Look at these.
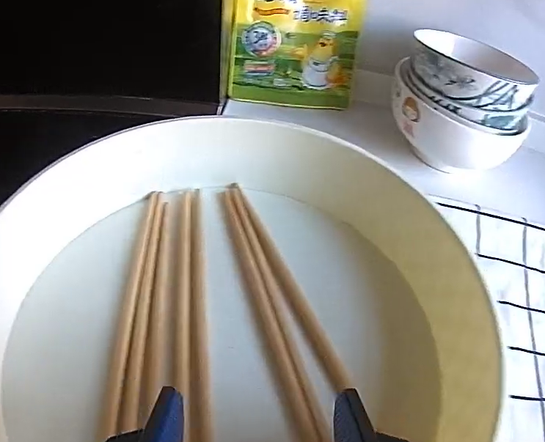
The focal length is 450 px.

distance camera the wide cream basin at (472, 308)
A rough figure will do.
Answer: 232 mm
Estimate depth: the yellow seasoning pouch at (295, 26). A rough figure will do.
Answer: 423 mm
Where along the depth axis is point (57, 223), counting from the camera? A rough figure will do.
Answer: 272 mm
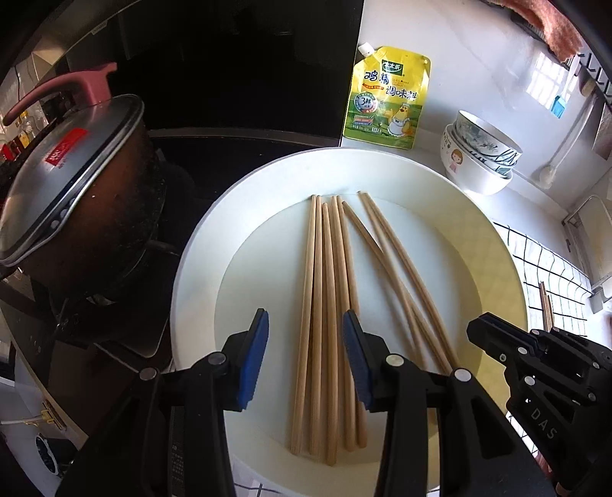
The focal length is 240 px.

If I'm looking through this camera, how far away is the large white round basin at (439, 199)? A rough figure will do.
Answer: 217 mm
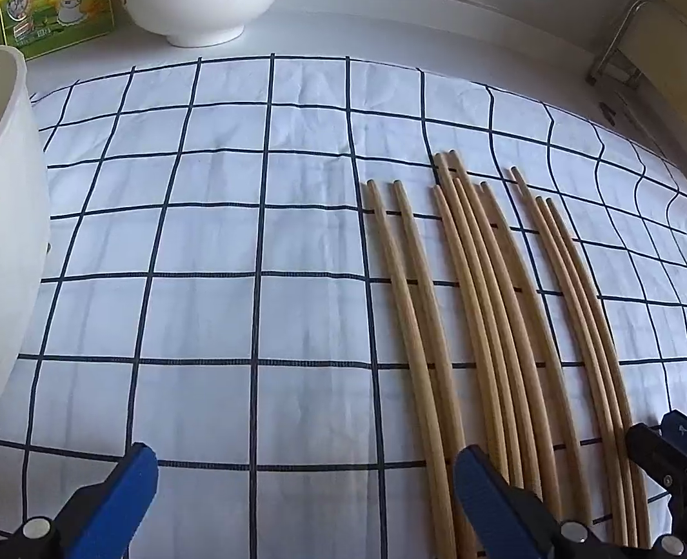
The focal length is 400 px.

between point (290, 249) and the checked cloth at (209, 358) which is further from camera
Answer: Point (290, 249)
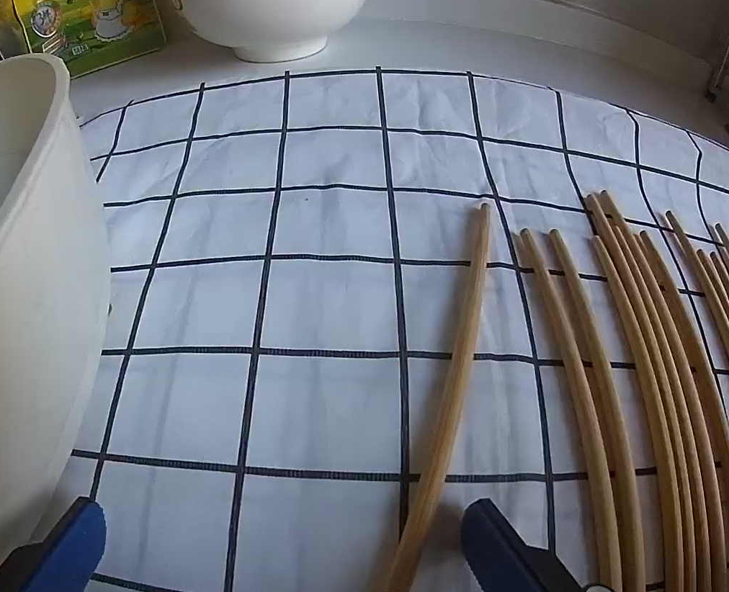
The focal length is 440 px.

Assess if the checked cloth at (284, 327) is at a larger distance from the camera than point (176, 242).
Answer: No
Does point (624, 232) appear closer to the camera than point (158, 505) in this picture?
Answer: No
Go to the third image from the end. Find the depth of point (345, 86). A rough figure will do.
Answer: 252 mm
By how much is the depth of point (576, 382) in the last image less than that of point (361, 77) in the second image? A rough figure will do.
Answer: 140 mm
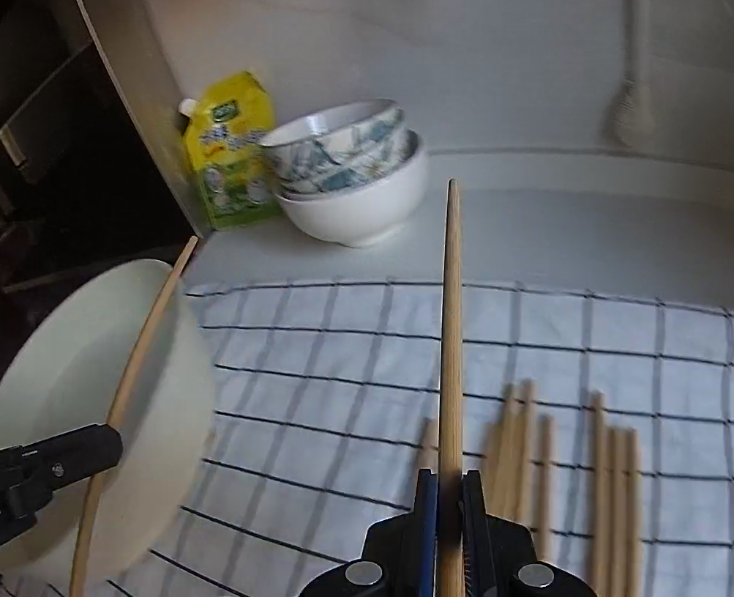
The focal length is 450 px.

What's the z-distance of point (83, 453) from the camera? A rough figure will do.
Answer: 155 mm
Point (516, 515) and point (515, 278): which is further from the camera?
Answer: Point (515, 278)
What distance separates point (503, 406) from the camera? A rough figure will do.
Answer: 257 mm
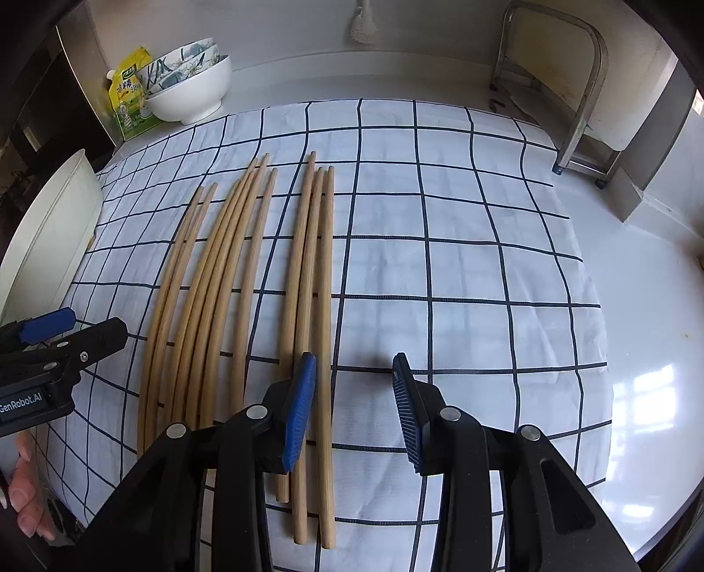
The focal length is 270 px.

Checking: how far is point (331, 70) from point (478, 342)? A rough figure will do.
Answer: 414 mm
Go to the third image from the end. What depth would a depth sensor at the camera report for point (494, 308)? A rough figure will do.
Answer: 154 mm
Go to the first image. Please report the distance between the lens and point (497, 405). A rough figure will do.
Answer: 181 mm
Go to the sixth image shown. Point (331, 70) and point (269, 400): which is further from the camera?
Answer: Point (331, 70)
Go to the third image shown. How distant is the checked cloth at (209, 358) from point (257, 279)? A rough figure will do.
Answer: 39 mm
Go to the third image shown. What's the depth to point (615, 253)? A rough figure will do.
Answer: 220 mm
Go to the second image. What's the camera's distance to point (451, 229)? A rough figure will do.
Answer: 226 mm
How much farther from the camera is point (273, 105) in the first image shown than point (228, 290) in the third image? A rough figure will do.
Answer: 305 mm
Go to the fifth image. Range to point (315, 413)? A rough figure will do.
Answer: 297 mm
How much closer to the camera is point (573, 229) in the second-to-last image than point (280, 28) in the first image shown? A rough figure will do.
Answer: 58 mm
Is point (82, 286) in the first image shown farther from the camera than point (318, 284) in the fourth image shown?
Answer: Yes
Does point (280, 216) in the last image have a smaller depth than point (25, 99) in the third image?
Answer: No
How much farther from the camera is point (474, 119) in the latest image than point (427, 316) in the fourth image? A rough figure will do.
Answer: 23 mm
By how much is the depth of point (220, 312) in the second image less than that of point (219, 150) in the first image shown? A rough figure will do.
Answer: 129 mm
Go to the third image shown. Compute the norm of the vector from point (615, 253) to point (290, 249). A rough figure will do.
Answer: 210 mm
